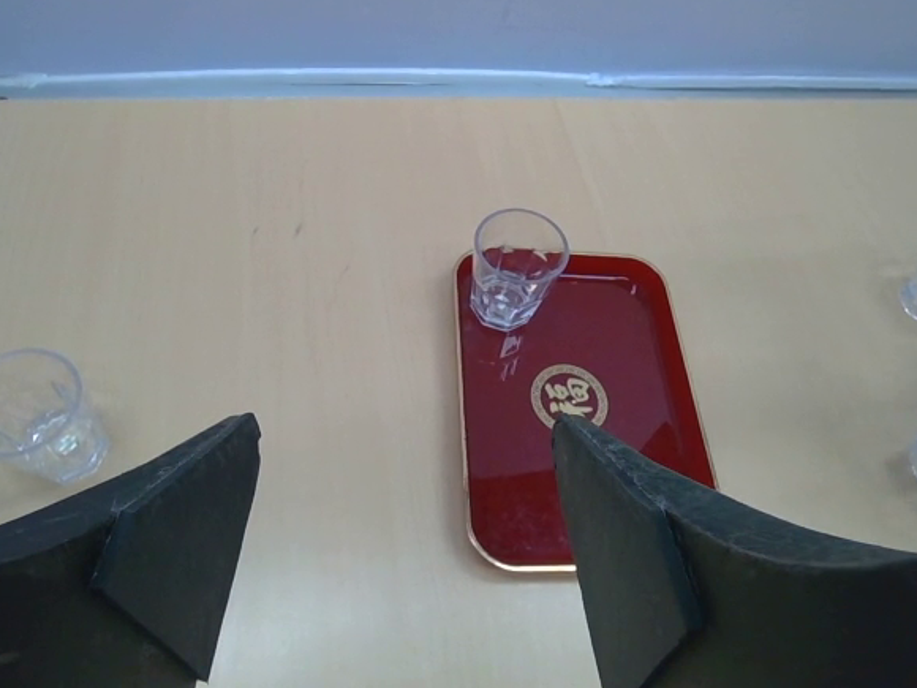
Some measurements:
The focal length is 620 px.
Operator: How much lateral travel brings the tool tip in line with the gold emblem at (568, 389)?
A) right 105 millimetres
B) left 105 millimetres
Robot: A)
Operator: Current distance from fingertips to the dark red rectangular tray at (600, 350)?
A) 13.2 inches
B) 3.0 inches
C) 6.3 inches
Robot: A)
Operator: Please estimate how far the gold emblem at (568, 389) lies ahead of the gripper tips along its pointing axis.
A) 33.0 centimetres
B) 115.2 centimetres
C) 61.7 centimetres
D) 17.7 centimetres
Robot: D)
